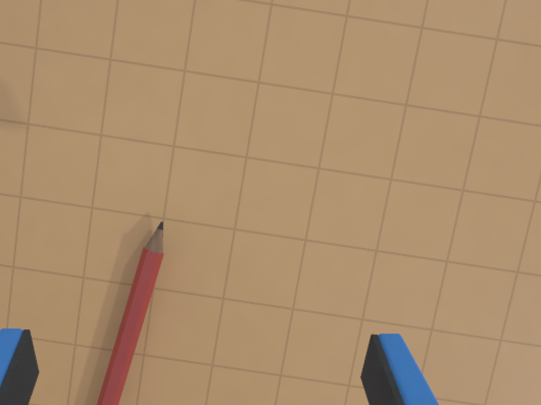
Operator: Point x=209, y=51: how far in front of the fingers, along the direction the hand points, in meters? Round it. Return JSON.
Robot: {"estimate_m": 0.14}
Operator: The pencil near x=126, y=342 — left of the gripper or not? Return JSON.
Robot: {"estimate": true}
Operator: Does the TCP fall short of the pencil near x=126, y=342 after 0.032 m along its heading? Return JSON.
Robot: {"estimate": true}
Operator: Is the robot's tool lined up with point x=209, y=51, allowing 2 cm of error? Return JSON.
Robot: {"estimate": false}
